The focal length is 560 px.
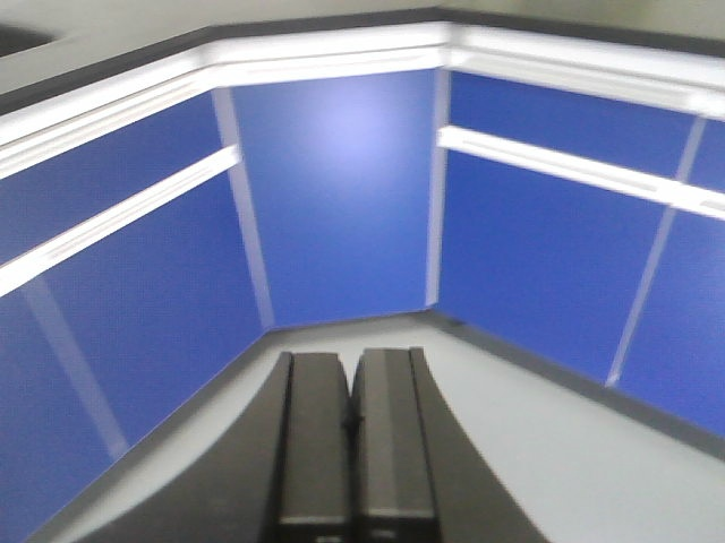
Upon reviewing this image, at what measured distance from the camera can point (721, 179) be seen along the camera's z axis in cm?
79.6

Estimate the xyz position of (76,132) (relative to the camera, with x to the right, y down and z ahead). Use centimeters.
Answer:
(-36.6, -15.3, 75.8)

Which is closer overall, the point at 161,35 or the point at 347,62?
the point at 161,35

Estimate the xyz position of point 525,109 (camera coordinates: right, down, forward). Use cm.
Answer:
(28.7, -22.6, 91.9)

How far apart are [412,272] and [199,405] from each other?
55.4 cm

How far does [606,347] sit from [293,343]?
0.695 metres

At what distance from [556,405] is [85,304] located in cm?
92.9

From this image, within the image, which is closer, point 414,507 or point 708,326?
point 414,507

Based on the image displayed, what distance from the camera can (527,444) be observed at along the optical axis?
3.655ft

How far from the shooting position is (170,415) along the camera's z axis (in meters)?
1.097

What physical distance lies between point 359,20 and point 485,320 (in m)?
0.703

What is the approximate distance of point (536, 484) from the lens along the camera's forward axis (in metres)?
1.046

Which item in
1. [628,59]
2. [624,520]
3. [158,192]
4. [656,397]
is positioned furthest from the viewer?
[656,397]

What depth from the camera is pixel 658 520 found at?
0.974 meters

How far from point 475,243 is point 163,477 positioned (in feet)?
2.541

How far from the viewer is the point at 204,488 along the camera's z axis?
0.243ft

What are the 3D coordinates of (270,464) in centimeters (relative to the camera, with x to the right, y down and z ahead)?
(-1.1, 3.1, 8.0)

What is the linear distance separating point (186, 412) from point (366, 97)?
770 mm

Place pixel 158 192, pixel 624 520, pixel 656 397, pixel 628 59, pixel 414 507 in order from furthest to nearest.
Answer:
pixel 656 397
pixel 624 520
pixel 158 192
pixel 628 59
pixel 414 507

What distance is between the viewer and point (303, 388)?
10.5 centimetres

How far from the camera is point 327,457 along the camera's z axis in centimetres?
8.6

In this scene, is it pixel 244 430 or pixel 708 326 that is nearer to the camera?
pixel 244 430

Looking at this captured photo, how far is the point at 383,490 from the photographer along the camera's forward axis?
0.077m
